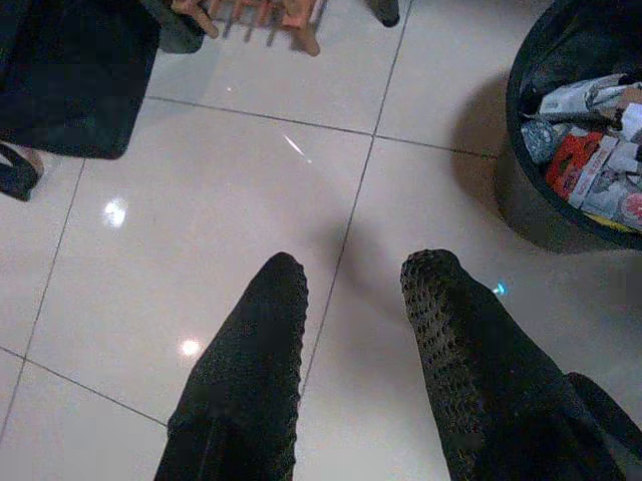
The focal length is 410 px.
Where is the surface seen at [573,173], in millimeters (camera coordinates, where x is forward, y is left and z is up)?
(421, -258, 68)

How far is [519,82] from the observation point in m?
0.37

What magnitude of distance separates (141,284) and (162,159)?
0.22m

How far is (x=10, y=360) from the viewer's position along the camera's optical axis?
0.78 meters

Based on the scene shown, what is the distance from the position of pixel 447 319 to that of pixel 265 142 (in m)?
0.64

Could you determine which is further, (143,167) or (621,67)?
(143,167)

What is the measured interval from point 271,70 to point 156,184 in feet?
0.93

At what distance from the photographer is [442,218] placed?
61.0 centimetres

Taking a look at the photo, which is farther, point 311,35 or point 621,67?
point 311,35

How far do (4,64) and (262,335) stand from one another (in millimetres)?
625

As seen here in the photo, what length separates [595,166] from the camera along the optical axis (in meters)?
0.41

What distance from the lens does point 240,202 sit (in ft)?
2.24

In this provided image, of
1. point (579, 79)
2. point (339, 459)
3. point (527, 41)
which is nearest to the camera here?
point (527, 41)

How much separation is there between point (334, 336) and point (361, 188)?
23.4 centimetres

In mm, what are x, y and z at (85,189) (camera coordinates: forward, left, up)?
(753, 448, 92)

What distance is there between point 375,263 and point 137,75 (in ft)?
1.72

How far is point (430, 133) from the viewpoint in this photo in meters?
0.62

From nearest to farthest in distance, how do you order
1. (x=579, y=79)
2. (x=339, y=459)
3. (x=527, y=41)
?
(x=527, y=41)
(x=579, y=79)
(x=339, y=459)

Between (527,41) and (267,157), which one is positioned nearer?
(527,41)

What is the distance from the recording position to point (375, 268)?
0.63 meters

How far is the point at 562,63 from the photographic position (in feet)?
1.51

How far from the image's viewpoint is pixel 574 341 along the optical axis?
1.840 ft

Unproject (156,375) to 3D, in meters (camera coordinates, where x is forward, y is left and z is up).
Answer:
(0.706, 0.294, -0.238)
